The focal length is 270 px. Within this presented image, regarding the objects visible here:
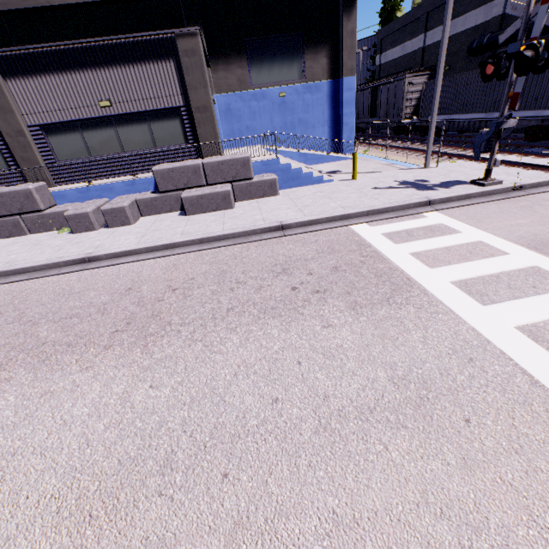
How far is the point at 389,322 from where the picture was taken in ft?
15.0

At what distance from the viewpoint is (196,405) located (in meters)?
3.65

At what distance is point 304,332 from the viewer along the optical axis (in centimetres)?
462

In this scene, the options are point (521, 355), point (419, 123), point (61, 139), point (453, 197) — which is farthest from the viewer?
point (419, 123)

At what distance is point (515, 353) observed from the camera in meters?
3.75

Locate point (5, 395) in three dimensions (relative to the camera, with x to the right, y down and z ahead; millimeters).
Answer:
(-4110, 1855, 4195)

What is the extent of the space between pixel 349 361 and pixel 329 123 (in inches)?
850

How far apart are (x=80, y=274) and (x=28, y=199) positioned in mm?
5724

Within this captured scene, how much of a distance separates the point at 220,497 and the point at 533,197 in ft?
38.6

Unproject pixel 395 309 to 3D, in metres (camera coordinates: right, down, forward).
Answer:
(2.14, 0.62, 4.87)

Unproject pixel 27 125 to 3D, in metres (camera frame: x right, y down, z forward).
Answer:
(-10.64, -6.40, 11.80)

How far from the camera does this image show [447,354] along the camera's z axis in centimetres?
388

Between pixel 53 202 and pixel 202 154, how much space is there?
6.60 metres

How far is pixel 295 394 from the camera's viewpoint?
11.9ft

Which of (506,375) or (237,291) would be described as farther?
(237,291)

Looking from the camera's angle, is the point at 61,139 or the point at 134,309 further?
the point at 61,139

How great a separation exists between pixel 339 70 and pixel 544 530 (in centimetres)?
2410

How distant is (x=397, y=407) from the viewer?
10.8ft

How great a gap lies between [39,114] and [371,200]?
46.7ft

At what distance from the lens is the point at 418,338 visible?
421cm

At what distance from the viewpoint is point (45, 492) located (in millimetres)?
2936

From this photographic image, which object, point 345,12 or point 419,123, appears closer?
point 345,12

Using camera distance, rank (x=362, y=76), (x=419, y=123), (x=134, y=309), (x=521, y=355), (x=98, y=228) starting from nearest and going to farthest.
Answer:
(x=521, y=355), (x=134, y=309), (x=98, y=228), (x=419, y=123), (x=362, y=76)
